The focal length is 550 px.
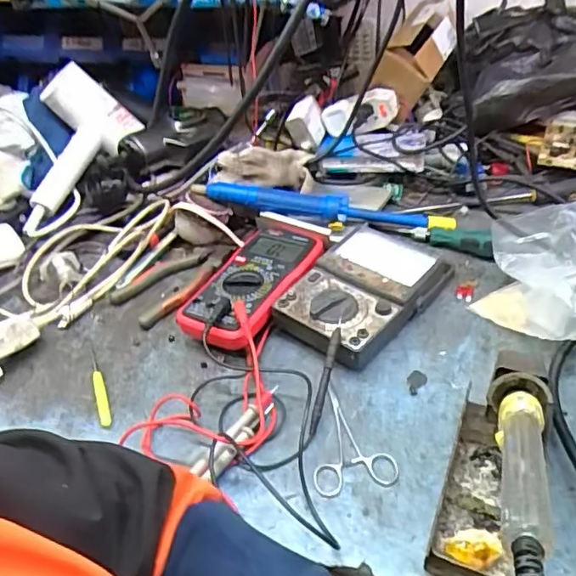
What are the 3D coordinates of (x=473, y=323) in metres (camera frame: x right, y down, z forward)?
(0.198, 0.038, 0.591)

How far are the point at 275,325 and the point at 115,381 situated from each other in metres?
0.173

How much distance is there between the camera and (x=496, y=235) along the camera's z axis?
23.23 inches

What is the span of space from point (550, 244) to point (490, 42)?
14.81 inches

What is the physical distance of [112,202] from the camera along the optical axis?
76.0 cm

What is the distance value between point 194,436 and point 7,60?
790 millimetres

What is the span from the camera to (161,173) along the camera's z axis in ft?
2.665

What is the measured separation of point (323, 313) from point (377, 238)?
0.144 m

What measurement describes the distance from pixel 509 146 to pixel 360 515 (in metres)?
0.564

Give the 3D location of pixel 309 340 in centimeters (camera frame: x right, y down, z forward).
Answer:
(2.2, 5.4, 57.0)

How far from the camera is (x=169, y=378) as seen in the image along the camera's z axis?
0.558 metres

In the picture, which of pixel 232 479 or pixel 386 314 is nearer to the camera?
pixel 232 479

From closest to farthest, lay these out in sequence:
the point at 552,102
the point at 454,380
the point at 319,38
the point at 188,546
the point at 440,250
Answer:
the point at 188,546
the point at 454,380
the point at 440,250
the point at 552,102
the point at 319,38

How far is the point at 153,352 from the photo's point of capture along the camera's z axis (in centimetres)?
58.7

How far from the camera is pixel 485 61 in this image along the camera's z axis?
2.585ft

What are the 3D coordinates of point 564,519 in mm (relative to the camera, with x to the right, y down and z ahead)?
(213, 178, 425)

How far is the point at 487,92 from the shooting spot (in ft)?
2.471

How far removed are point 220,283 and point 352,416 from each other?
20.4 cm

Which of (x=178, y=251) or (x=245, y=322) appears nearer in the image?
(x=245, y=322)

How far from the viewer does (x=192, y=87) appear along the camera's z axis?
2.683 ft

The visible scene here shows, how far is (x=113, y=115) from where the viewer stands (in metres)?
0.773

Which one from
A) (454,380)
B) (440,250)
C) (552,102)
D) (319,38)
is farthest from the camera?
(319,38)

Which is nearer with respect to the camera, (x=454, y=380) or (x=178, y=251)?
(x=454, y=380)
